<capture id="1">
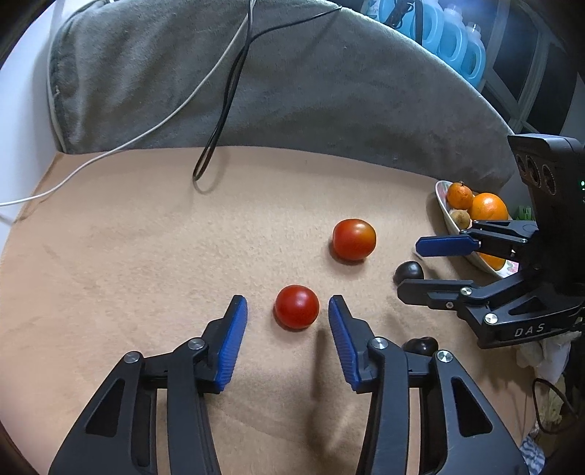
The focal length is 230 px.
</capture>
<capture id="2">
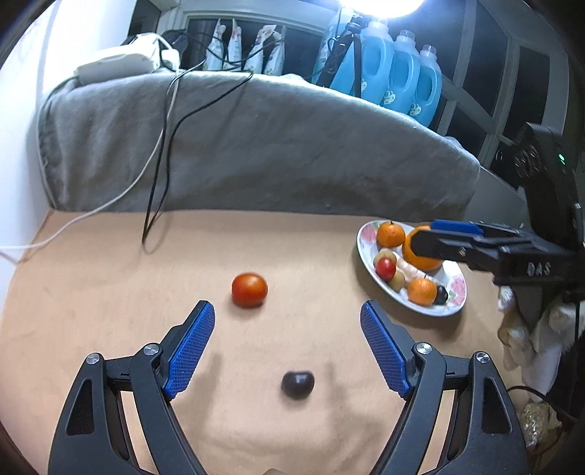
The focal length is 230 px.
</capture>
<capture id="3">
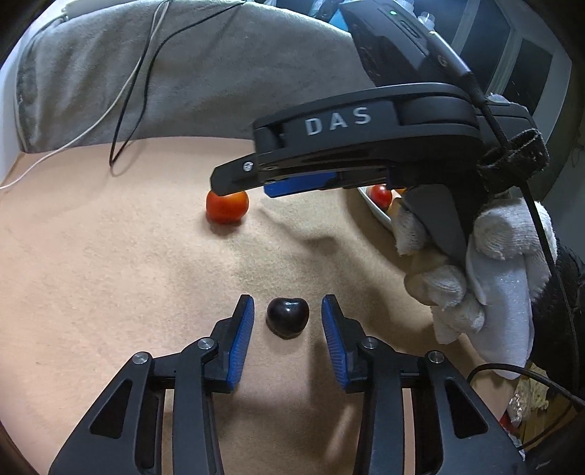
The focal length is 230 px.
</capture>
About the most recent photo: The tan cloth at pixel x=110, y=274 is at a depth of 113 mm.
